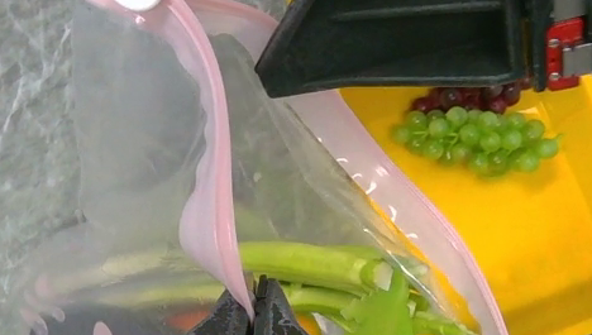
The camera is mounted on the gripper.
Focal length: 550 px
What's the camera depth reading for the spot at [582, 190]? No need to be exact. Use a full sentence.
Seen from the camera, the spot at [582, 190] lies at a depth of 0.54 m.
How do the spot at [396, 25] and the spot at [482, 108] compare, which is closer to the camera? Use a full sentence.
Of the spot at [396, 25] and the spot at [482, 108], the camera is closer to the spot at [396, 25].
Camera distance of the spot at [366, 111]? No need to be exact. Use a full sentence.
The spot at [366, 111] appears at a camera distance of 0.53 m.
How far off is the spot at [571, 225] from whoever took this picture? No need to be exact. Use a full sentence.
Seen from the camera, the spot at [571, 225] lies at a depth of 0.53 m.
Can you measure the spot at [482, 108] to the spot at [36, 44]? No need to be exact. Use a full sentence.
Going straight from the spot at [482, 108] to the spot at [36, 44] covers 0.42 m.
